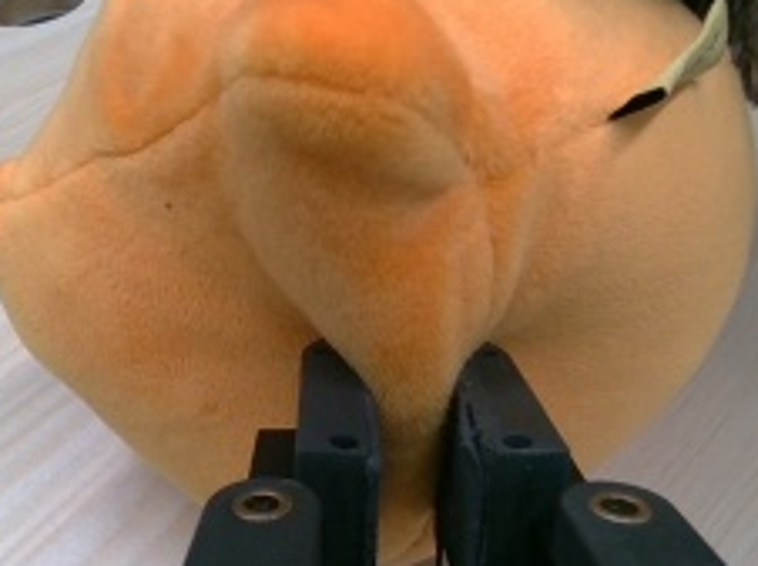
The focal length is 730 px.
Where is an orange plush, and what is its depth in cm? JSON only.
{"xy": [367, 209], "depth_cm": 8.9}
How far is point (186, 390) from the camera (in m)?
0.115
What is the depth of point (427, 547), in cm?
11.0
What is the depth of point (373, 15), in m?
0.084
